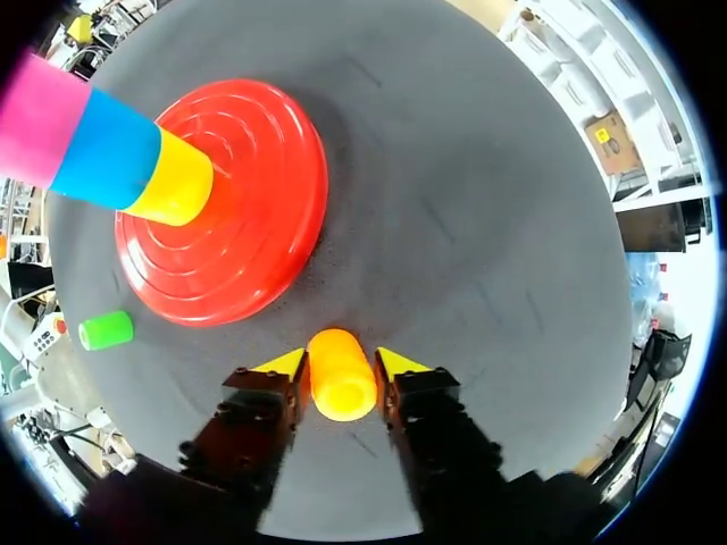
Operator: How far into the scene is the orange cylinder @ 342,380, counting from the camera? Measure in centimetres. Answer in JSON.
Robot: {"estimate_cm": 8.7}
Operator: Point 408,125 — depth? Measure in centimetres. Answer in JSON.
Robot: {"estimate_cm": 13.0}
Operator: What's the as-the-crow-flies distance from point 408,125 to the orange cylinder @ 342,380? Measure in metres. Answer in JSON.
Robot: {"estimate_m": 0.146}
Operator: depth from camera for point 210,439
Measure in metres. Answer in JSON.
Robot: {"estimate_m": 0.051}
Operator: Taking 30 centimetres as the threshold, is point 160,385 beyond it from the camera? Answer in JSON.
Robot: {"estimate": false}
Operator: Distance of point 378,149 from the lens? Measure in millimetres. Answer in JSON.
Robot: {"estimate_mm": 131}
